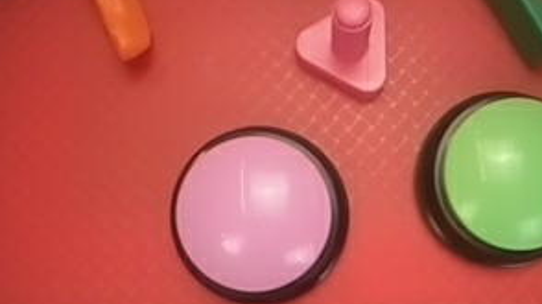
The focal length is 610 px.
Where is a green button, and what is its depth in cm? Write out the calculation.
Position in the image: (513, 172)
Endpoints: (513, 96), (513, 262)
Span in the image = 262 - 96 = 166 px
Real span ≈ 7.7 cm
Distance = focal length × real span / span in the image = 610 × 7.7 / 166 = 28.3 cm
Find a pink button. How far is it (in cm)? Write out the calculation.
Position in the image: (260, 214)
Endpoints: (259, 129), (259, 303)
Span in the image = 303 - 129 = 174 px
Real span ≈ 7.8 cm
Distance = focal length × real span / span in the image = 610 × 7.8 / 174 = 27.3 cm
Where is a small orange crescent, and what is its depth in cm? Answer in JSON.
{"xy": [118, 2], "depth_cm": 28.5}
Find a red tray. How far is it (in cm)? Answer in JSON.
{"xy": [13, 264], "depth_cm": 29.3}
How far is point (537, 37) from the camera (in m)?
0.29
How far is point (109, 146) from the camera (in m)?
0.30
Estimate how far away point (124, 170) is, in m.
0.30
